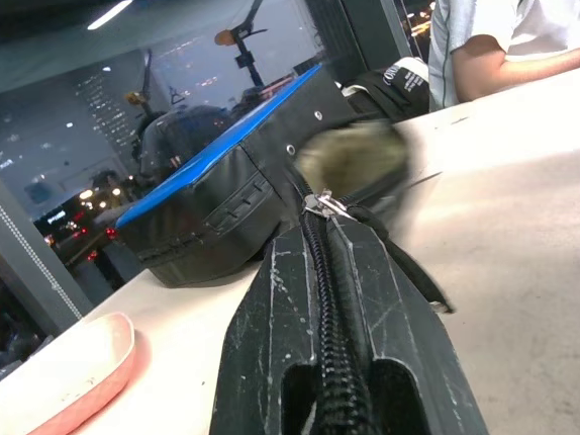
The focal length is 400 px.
[INFO] true distance the point at 160,248 to the white short sleeve @ 508,18 (centimeters): 77.9
[INFO] true distance the point at 573,261 to the point at 460,38 (centimeters): 70.5
[INFO] true distance the point at 302,111 to the point at 546,54 (centimeters): 60.8
[INFO] true distance the point at 501,335 to the point at 564,133 (centimeters): 26.8
[INFO] depth to the white short sleeve @ 508,18 (centimeters): 77.8
[INFO] farthest of the point at 460,38 and the point at 501,335: point at 460,38
